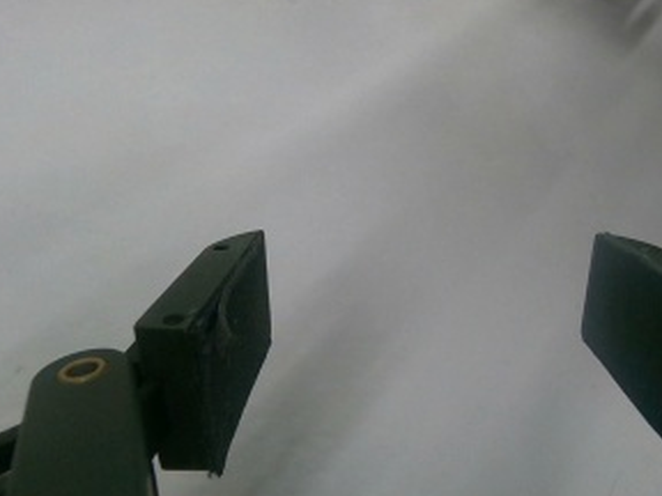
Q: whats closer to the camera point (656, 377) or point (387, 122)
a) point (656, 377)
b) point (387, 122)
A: a
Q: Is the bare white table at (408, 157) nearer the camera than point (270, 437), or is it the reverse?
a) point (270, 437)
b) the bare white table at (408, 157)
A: a
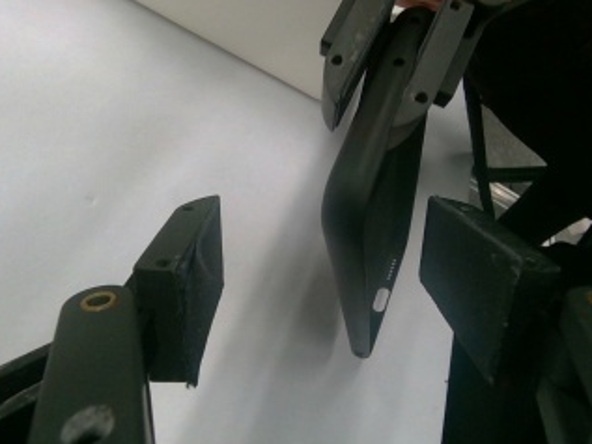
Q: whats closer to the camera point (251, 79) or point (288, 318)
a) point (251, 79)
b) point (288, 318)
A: b
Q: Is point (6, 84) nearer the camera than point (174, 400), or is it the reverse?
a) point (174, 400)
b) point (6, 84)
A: a
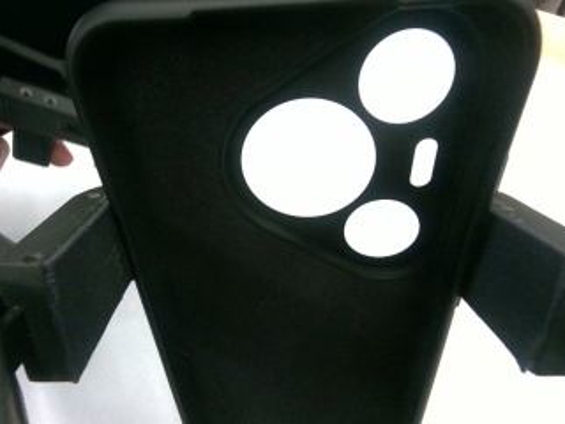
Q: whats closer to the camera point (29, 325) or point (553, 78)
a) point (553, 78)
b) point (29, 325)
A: b
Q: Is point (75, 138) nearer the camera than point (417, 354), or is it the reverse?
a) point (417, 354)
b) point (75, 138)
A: a
